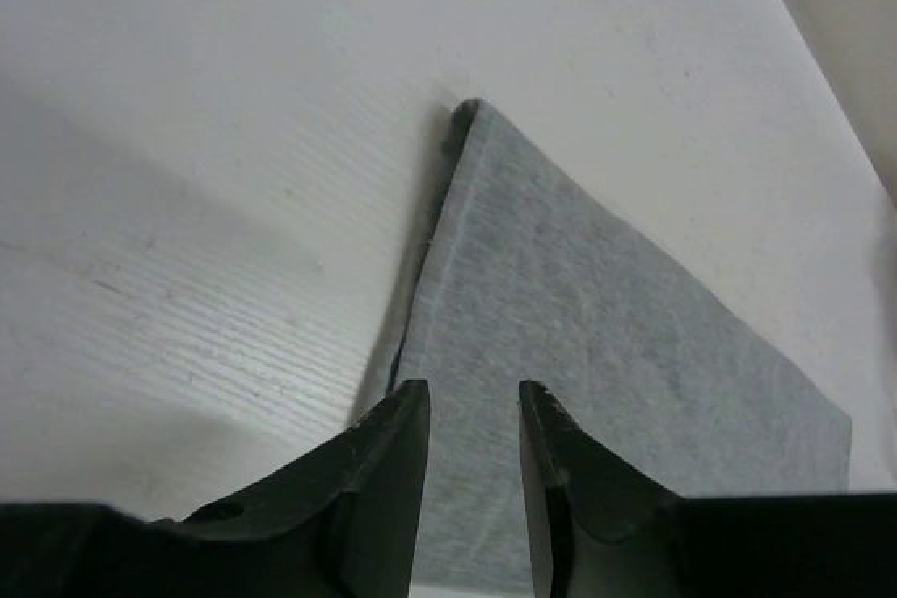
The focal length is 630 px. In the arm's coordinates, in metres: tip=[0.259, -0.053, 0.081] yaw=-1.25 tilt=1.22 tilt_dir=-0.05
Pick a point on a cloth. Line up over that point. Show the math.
Cloth: pixel (540, 288)
Where the gripper would land: (320, 409)
Gap right in the image ≈ 0.100 m
Gap up in the image ≈ 0.055 m
Image right, in the arm's axes = (cos(yaw), sin(yaw)) = (cos(-1.25), sin(-1.25)) = (0.315, -0.949)
Image up, in the arm's axes = (-sin(yaw), cos(yaw)) = (0.949, 0.315)
Move = gap right × image right + gap up × image up = 0.100 × (0.315, -0.949) + 0.055 × (0.949, 0.315) = (0.084, -0.078) m
Target = tip + move = (0.259, -0.053) + (0.084, -0.078) = (0.343, -0.131) m
Distance to move = √(0.084² + (-0.078)²) = 0.115 m
Lined up before the move (within 0.02 m)? 0.115 ≥ 0.02, so no
